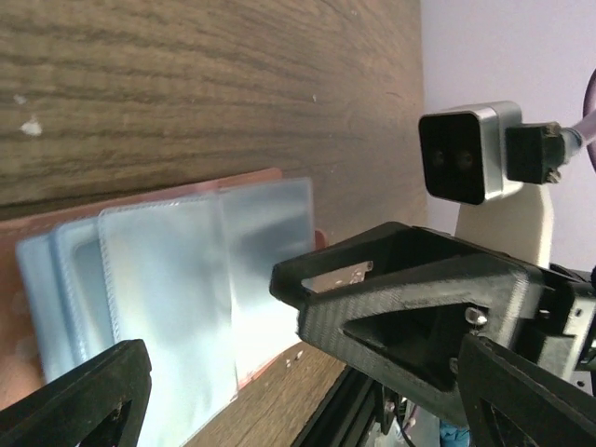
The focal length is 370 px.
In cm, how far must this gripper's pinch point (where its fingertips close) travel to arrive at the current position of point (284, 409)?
15.8

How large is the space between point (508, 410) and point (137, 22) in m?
0.165

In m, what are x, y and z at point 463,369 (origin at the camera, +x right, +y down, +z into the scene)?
(0.041, 0.036, 0.092)

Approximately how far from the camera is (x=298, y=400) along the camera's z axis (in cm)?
24.5

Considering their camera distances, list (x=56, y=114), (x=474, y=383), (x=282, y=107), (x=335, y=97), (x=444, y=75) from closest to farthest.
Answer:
(x=474, y=383) < (x=56, y=114) < (x=282, y=107) < (x=335, y=97) < (x=444, y=75)

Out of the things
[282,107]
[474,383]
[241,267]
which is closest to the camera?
[474,383]

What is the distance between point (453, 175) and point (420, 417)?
0.551 metres

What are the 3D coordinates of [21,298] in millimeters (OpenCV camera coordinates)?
(-80, 20, 103)

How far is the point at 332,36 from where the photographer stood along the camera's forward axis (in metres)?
0.291

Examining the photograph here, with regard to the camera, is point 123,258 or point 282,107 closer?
point 123,258

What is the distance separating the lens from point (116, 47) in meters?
0.128

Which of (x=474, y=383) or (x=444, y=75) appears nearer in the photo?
(x=474, y=383)

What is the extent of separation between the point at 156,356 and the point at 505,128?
6.33 inches

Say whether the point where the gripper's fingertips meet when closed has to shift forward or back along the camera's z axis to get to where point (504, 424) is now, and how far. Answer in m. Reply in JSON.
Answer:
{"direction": "back", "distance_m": 0.017}

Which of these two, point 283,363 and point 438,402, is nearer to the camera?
point 438,402

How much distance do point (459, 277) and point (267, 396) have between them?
0.457ft

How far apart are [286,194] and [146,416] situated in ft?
0.400

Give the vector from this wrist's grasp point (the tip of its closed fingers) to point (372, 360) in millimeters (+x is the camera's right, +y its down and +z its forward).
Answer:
(26, 15, 40)

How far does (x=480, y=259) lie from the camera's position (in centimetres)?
14.0

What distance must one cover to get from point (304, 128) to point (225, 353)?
15.5cm

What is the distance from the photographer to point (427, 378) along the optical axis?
0.458 feet

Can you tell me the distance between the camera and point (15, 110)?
0.101m

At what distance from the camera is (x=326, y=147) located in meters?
0.282

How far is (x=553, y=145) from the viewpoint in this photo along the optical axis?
139 millimetres

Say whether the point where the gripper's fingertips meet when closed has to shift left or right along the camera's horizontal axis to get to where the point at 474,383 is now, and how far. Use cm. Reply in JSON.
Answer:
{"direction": "right", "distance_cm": 4.0}

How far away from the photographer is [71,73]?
11.4 centimetres

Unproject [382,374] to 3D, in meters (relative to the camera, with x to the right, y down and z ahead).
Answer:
(0.030, 0.056, 0.136)
